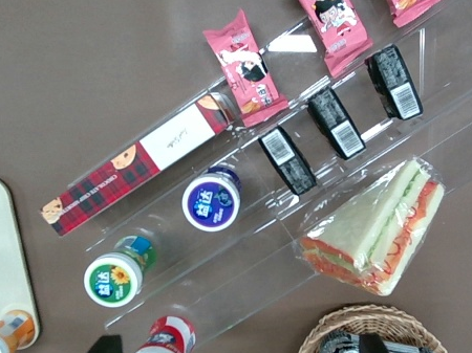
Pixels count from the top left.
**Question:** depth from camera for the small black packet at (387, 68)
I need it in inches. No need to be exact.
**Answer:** 15 in

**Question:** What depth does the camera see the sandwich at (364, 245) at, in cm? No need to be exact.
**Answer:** 32 cm

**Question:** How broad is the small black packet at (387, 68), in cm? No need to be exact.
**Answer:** 3 cm

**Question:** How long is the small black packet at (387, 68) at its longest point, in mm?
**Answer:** 71 mm

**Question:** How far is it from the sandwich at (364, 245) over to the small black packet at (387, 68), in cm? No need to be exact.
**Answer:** 18 cm

